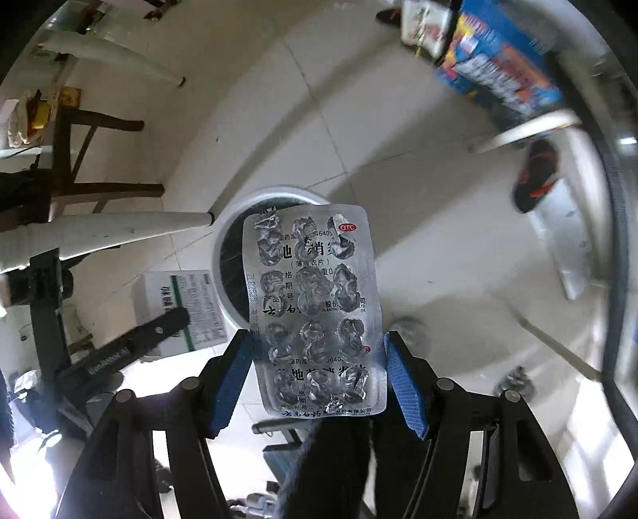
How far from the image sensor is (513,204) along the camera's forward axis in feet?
1.497

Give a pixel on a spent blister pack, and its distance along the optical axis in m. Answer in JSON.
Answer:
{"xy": [315, 308], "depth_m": 0.107}

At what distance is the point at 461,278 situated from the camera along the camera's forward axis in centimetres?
53.2

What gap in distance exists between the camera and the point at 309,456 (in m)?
0.386

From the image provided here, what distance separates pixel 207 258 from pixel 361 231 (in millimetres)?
682

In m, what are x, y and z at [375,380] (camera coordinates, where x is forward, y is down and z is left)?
(0.108, 0.052, -0.028)

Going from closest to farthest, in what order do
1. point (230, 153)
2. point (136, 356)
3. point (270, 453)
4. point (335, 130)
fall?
point (136, 356), point (335, 130), point (230, 153), point (270, 453)

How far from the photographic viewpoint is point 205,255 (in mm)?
692

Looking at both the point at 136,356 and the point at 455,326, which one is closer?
the point at 136,356

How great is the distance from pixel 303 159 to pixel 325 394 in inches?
22.36

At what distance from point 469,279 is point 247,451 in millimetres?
1113

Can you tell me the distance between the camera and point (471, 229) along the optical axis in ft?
1.645

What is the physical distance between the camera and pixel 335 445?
41.1cm

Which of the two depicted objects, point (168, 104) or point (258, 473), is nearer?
point (168, 104)

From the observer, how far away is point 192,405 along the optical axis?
2.39 inches

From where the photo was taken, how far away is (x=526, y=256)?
1.546ft

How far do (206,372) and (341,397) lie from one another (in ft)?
0.212

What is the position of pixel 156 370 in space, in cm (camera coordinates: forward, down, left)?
(90.8, 46.3, 75.2)
